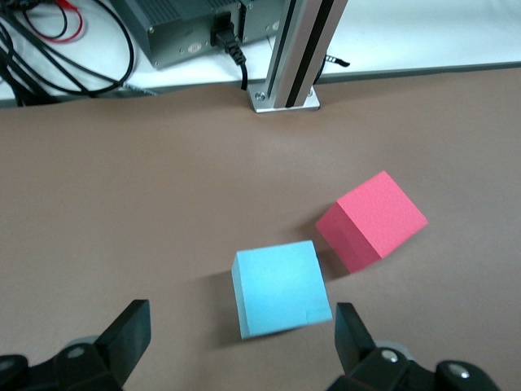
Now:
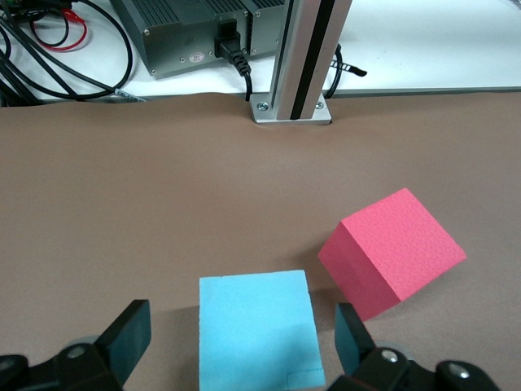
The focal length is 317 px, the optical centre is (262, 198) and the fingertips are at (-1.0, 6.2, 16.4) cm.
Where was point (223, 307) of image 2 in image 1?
[257, 271]
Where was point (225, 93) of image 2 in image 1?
[222, 82]
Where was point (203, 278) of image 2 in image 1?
[239, 252]
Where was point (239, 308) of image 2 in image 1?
[268, 272]
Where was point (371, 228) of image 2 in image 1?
[359, 205]
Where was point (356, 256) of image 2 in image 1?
[348, 226]
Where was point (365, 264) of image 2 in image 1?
[355, 232]
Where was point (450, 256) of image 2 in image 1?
[416, 223]
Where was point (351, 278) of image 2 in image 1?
[343, 242]
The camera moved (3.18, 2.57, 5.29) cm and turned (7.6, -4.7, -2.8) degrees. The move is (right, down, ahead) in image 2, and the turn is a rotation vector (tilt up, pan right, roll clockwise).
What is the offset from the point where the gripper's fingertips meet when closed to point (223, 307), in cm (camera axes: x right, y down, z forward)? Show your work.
Same point in image 1: (257, 271)
Lens distortion: small
Without the rotation = (257, 271) rotated by (-7.6, 4.7, 2.8) degrees = (279, 317)
Parallax in x = 279 − 223 = 56 px
Pixels from centre = 279 − 262 = 17 px
Depth = (focal length × move right − pixels from centre × move ahead) ÷ parallax = (317 × 3.18 − 17 × 5.29) ÷ 56 = (1008.06 − 89.93) ÷ 56 = 918.13 ÷ 56 = 16.4 cm
Right of the camera = (x − centre x) × depth ÷ focal length = (223 − 262) × 16.4 ÷ 317 = -2.0 cm
Down from the camera = (y − centre y) × depth ÷ focal length = (307 − 198) × 16.4 ÷ 317 = 5.6 cm
From the fingertips = (right, down, depth) − fingertips = (-2.0, 5.6, 16.4) − (-1.0, 6.2, 16.4) = (-1.0, -0.6, 0.0) cm
Between the fingers? yes
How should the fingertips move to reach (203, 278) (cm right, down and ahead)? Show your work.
Same point in image 1: (239, 252)
Lens distortion: small
Without the rotation = (239, 252) rotated by (-7.6, 4.7, 2.8) degrees = (261, 296)
Parallax in x = 261 − 203 = 58 px
Pixels from centre = 261 − 262 = -1 px
Depth = (focal length × move right − pixels from centre × move ahead) ÷ parallax = (317 × 3.18 − (-1) × 5.29) ÷ 58 = (1008.06 − (-5.29)) ÷ 58 = 1013.35 ÷ 58 = 17.5 cm
Right of the camera = (x − centre x) × depth ÷ focal length = (203 − 262) × 17.5 ÷ 317 = -3.3 cm
Down from the camera = (y − centre y) × depth ÷ focal length = (278 − 198) × 17.5 ÷ 317 = 4.4 cm
From the fingertips = (right, down, depth) − fingertips = (-3.3, 4.4, 17.5) − (-1.0, 6.2, 16.4) = (-2.3, -1.8, 1.1) cm
Between the fingers? maybe
